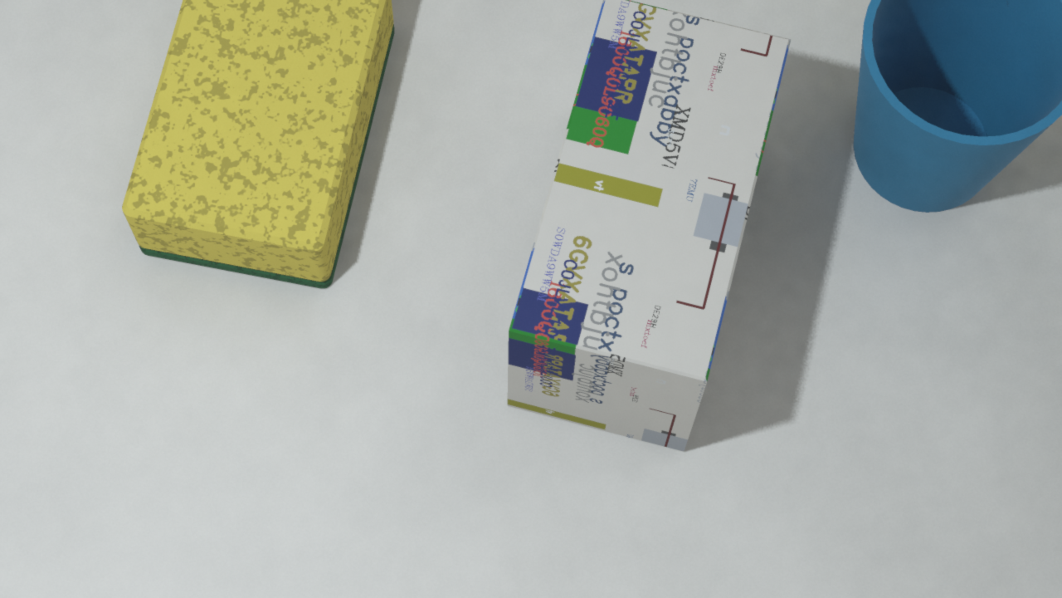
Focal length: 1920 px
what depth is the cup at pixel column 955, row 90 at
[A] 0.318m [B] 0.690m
B
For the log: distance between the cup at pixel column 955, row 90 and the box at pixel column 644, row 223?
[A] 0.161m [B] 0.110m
A
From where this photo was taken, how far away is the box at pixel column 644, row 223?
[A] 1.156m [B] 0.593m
B
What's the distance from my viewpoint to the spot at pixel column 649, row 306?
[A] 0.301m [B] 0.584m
B
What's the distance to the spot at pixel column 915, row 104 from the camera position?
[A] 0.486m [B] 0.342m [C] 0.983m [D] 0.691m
D
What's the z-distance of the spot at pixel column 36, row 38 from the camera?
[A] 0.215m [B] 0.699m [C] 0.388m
B
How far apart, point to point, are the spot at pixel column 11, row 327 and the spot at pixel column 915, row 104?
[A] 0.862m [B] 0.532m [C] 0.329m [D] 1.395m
C
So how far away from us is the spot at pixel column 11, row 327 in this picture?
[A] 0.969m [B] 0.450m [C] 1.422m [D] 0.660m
D
